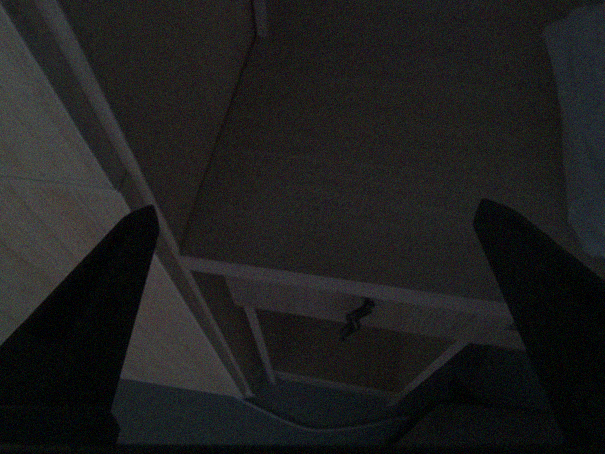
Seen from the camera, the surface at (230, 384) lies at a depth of 31 inches.
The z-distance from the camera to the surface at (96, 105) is 9 inches.
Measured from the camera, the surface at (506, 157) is 17 inches away.
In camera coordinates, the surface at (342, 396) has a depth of 39 inches.
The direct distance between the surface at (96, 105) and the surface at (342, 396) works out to 37 inches.
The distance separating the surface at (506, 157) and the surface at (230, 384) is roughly 25 inches.
